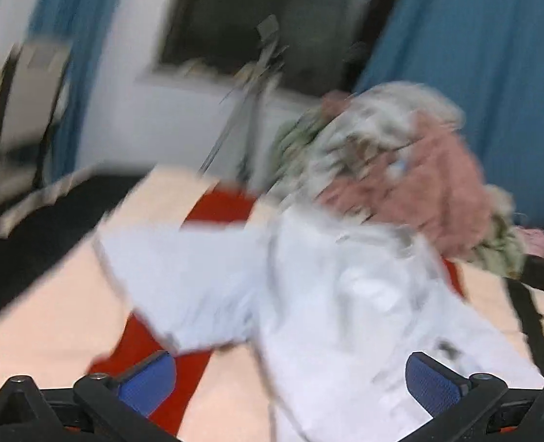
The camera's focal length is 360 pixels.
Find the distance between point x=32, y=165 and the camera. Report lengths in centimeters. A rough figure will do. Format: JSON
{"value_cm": 132}

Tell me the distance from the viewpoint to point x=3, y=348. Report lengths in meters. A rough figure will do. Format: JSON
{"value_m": 0.22}

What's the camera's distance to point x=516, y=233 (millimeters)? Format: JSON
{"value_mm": 1262}

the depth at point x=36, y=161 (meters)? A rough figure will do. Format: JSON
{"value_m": 1.30}

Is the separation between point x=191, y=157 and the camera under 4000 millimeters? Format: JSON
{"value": true}

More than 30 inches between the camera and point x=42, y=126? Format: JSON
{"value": true}

